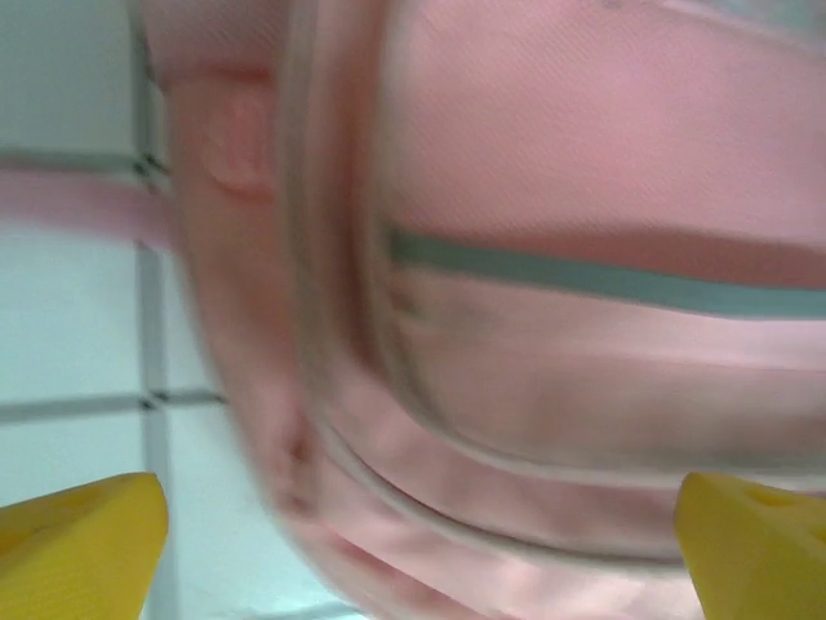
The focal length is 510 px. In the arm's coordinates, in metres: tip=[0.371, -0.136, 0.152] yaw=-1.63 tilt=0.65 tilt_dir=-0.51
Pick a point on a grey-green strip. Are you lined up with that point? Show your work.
Grey-green strip: pixel (503, 265)
Going straight down, the gripper lands at: (358, 454)
Gap right in the picture ≈ 0.034 m
Gap up in the picture ≈ 0.052 m
Picture right, in the arm's axes = (cos(yaw), sin(yaw)) = (cos(-1.63), sin(-1.63)) = (-0.059, -0.998)
Picture up, in the arm's axes = (-sin(yaw), cos(yaw)) = (0.998, -0.059)
Move = gap right · picture right + gap up · picture up = 0.034 · (-0.059, -0.998) + 0.052 · (0.998, -0.059) = (0.050, -0.037) m
Goal = tip + move = (0.371, -0.136) + (0.050, -0.037) = (0.421, -0.173) m
Length of the move = √(0.050² + (-0.037)²) = 0.062 m
Lined up (within 0.02 m)? 0.062 ≥ 0.02, so no
